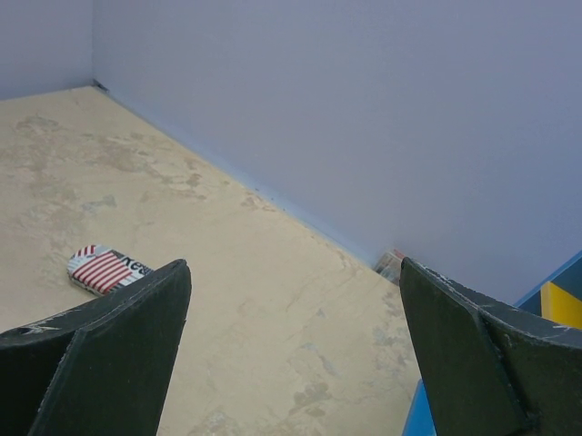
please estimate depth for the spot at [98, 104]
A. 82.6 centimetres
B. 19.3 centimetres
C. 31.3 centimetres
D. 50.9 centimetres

A.

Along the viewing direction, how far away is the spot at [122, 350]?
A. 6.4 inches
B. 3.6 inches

B.

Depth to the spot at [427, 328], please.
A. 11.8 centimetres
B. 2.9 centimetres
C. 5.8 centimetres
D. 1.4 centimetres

A.

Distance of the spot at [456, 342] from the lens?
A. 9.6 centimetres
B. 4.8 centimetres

A.

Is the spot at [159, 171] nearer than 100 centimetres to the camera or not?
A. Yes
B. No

A.

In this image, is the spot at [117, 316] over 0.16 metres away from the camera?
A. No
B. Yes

A.

